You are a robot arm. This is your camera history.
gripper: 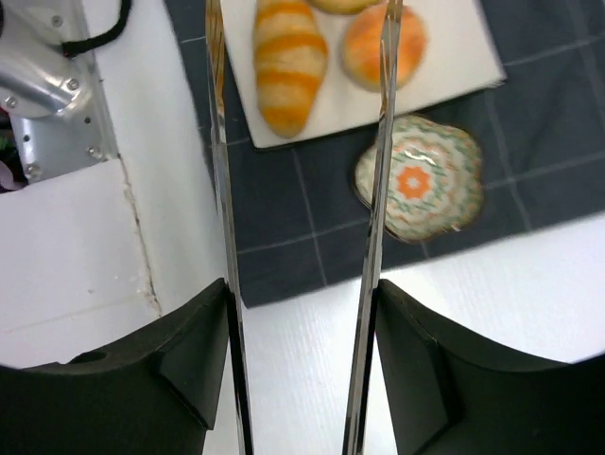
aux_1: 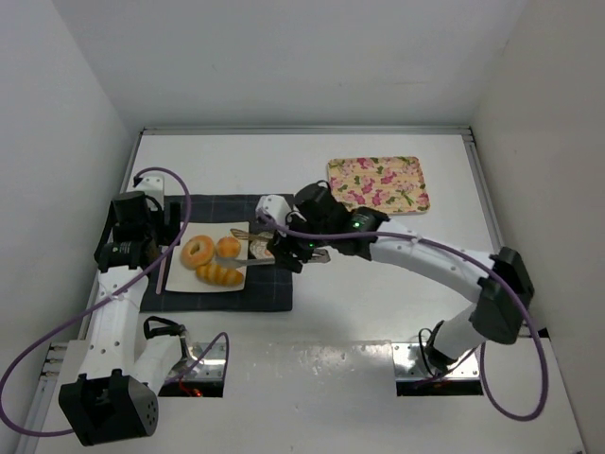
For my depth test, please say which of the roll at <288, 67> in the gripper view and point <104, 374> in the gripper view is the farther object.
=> roll at <288, 67> in the gripper view
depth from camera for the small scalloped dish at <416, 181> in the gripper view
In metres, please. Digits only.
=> 0.314
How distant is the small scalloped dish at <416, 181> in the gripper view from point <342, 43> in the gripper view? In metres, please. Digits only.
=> 0.133
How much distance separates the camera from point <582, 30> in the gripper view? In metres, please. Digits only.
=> 0.309
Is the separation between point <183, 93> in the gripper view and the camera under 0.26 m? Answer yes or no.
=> No
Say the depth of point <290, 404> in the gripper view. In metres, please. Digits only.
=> 0.329
